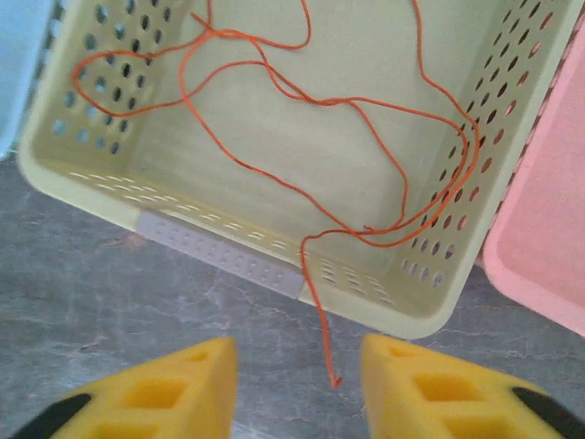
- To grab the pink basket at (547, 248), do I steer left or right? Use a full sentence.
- The pink basket at (547, 248) is positioned to the gripper's right.
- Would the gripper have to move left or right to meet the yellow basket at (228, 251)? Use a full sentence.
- Horizontally, the yellow basket at (228, 251) is offset from the gripper to the left.
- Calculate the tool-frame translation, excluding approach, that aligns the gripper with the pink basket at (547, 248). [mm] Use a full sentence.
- The alignment correction needed for the pink basket at (547, 248) in the tool frame is 165 millimetres to the right and 48 millimetres down.
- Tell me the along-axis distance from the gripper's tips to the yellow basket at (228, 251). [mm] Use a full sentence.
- Along the tool axis, the yellow basket at (228, 251) sits beyond the tool tip by 65 millimetres.
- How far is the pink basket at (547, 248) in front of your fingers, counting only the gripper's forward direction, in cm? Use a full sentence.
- Moving straight along its axis, the tool tip reaches the level of the pink basket at (547, 248) after 13.1 centimetres.
